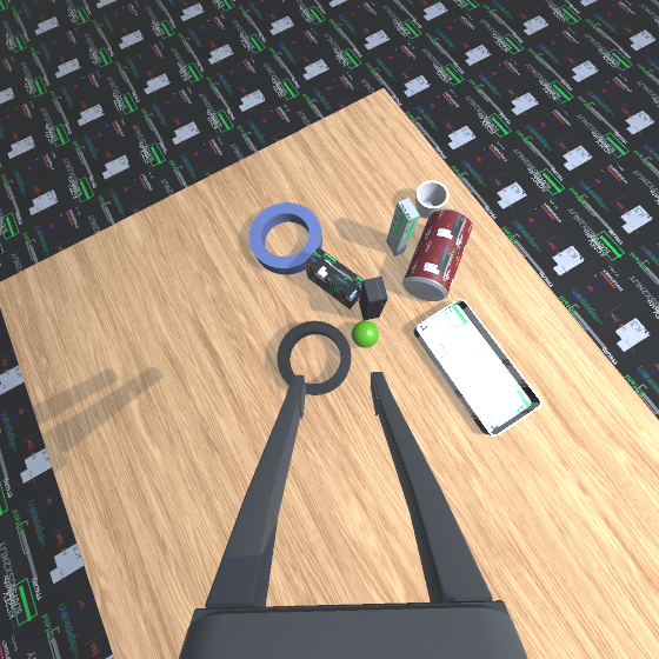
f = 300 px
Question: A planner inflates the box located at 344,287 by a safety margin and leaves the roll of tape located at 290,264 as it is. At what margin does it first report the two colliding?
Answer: 1.0 centimetres

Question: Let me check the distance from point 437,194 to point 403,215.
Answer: 13.5 centimetres

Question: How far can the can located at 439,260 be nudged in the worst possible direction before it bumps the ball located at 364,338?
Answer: 7.2 centimetres

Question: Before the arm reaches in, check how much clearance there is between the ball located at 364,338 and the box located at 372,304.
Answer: 0.6 centimetres

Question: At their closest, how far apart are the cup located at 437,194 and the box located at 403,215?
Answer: 4.8 centimetres

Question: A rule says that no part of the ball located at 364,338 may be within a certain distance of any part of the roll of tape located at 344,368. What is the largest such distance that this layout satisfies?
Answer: 0.8 centimetres

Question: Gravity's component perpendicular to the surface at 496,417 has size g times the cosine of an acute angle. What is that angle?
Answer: 0 degrees

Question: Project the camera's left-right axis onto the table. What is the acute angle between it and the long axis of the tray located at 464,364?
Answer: 59 degrees

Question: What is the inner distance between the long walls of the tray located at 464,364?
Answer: 8.2 centimetres

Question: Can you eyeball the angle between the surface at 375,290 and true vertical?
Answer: 90 degrees

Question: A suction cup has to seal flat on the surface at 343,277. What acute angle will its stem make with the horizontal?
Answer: 90 degrees

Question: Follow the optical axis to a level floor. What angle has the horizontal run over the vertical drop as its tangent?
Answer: 14 degrees

